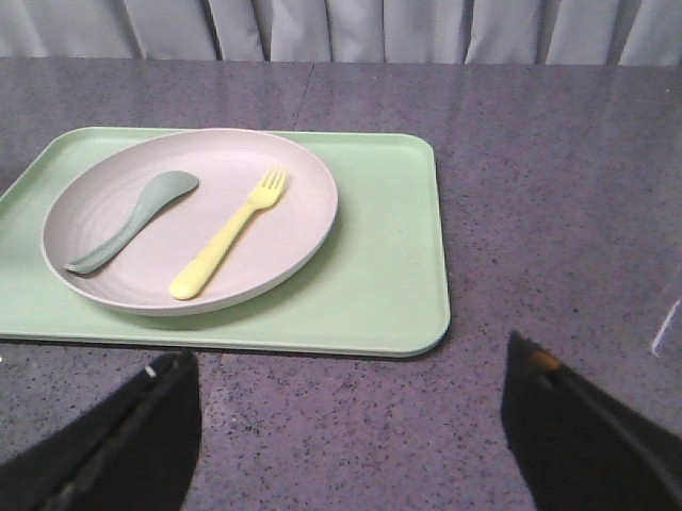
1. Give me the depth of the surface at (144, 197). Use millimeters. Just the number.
444
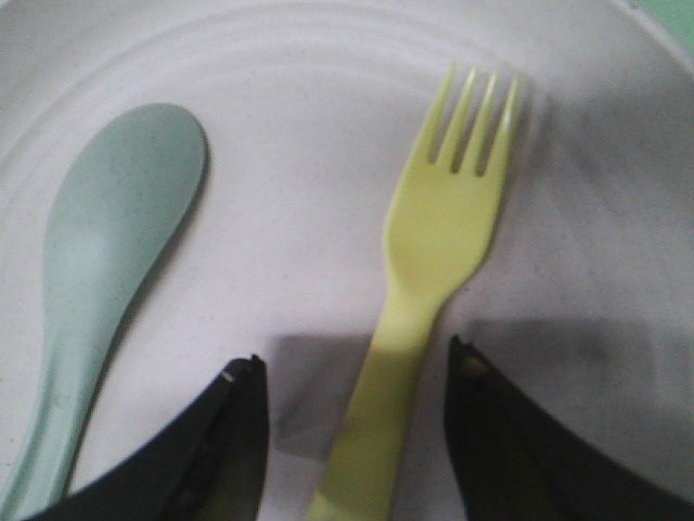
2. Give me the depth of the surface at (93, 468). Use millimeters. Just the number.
142
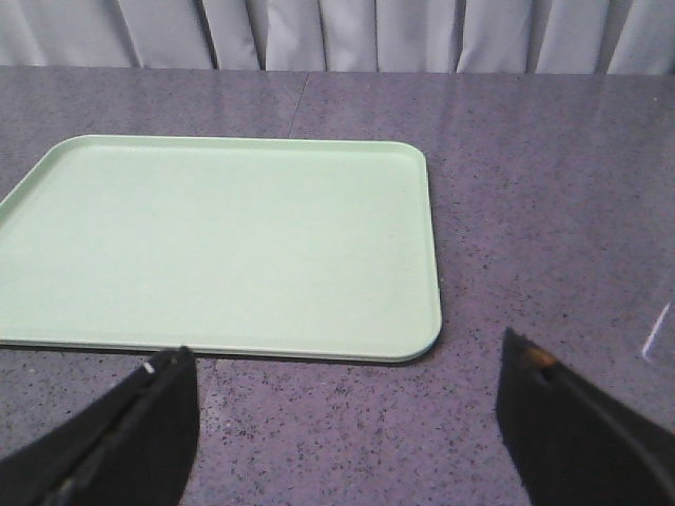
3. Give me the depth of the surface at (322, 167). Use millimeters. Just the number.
509
